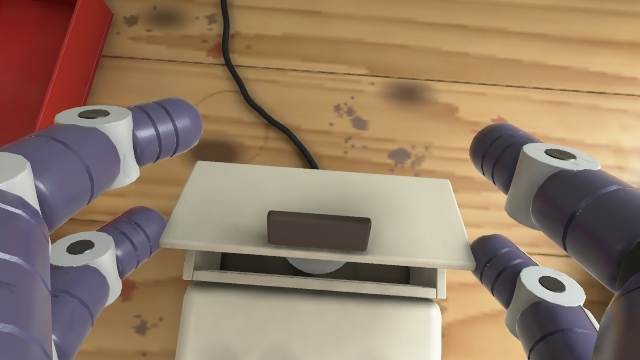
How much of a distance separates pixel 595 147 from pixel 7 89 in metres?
0.554

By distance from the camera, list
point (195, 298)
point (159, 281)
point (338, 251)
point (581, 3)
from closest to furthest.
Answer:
point (338, 251) → point (195, 298) → point (159, 281) → point (581, 3)

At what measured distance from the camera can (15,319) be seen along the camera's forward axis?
0.224 ft

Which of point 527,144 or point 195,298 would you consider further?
point 195,298

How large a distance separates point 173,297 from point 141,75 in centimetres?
21.1

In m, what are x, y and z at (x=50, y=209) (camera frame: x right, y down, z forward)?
(-0.077, 0.008, 0.117)

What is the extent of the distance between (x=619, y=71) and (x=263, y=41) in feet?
1.154

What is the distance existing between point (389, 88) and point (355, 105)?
0.038m

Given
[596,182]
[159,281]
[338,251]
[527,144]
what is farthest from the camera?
[159,281]

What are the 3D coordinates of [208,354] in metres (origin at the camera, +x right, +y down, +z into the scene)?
(-0.065, 0.101, 0.238)

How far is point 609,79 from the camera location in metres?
0.400

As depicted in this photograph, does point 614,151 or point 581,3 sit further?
point 581,3

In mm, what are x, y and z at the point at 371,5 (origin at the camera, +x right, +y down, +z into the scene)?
(52, -177, 415)

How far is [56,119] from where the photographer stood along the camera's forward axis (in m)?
0.145

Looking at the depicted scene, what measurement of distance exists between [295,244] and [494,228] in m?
0.236

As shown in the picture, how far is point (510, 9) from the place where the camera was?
41.6 centimetres

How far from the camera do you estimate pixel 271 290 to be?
25.0 cm

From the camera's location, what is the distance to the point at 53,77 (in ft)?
1.113

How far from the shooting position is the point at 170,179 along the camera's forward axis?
0.373 metres

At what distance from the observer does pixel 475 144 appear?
18.2cm

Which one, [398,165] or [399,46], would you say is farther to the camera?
[399,46]

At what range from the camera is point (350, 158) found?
1.244 feet

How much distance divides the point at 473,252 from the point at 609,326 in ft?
0.412
